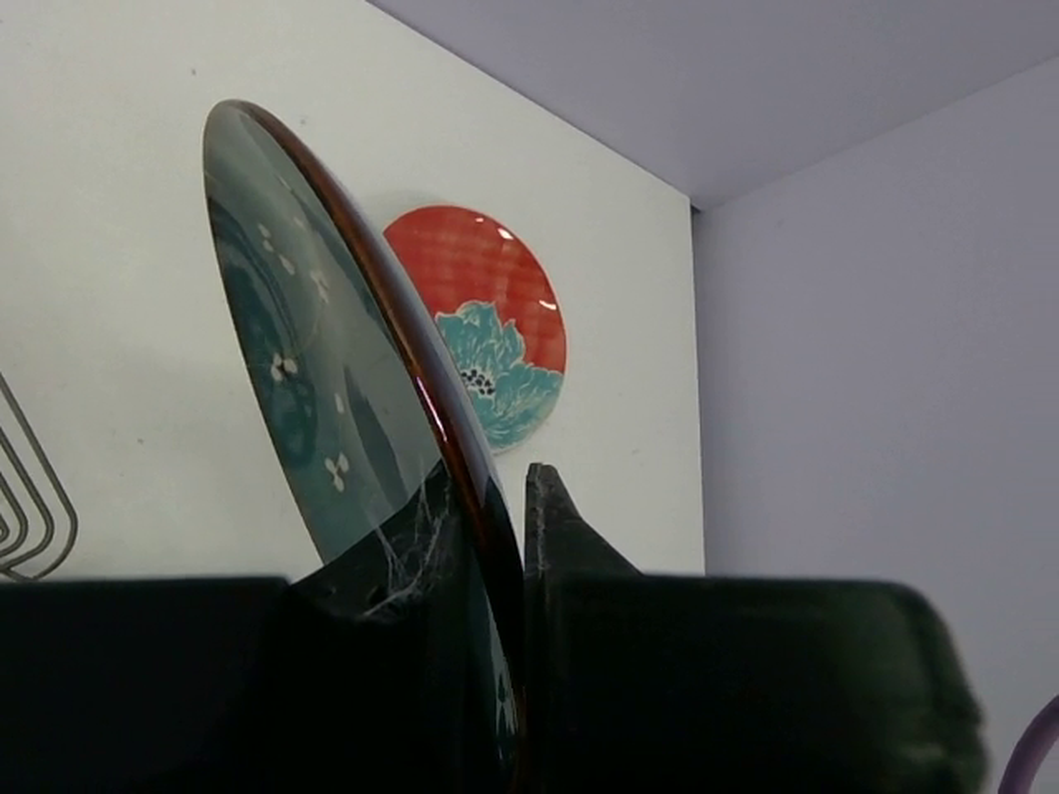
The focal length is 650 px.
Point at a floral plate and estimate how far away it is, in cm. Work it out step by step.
Position in the image: (483, 285)
Endpoints: (440, 206), (546, 417)
Span in pixels = sqrt((546 - 440)**2 + (417 - 206)**2) = 236 px
Real span ~ 20.6 cm
Depth = focal length * real span / span in pixels = 650 * 20.6 / 236 = 56.7 cm
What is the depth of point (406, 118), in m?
0.588
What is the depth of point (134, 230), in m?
0.423
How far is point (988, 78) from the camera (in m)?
0.658
